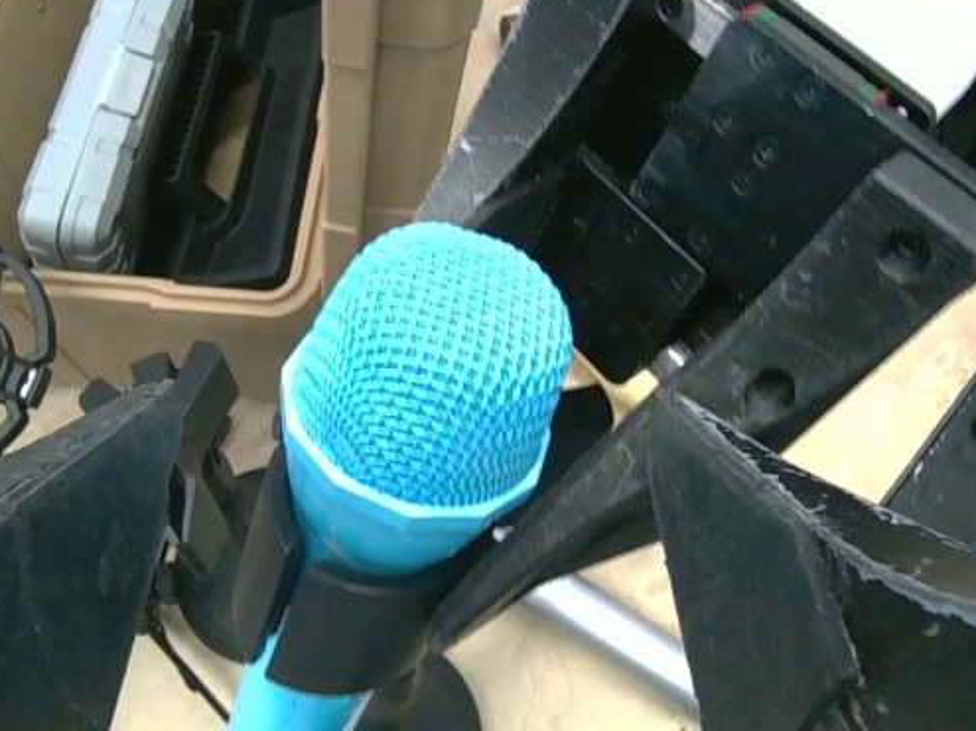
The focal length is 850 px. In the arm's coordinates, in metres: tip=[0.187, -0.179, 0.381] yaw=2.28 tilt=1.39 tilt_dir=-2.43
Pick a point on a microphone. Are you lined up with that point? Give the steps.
Microphone: pixel (420, 377)
Going straight down, the gripper lands at: (446, 661)
Error right in the picture ≈ 0.002 m
Error up in the picture ≈ -0.001 m
Picture right, in the arm's axes = (cos(yaw), sin(yaw)) = (cos(2.28), sin(2.28)) = (-0.651, 0.759)
Picture up, in the arm's axes = (-sin(yaw), cos(yaw)) = (-0.759, -0.651)
Move = error right · picture right + error up · picture up = 0.002 · (-0.651, 0.759) + (-0.001) · (-0.759, -0.651) = (-0.001, 0.002) m
Target = tip + move = (0.187, -0.179) + (-0.001, 0.002) = (0.186, -0.177) m
Distance to move = √((-0.001)² + 0.002²) = 0.002 m
Lined up (within 0.02 m)? 0.002 < 0.02, so yes
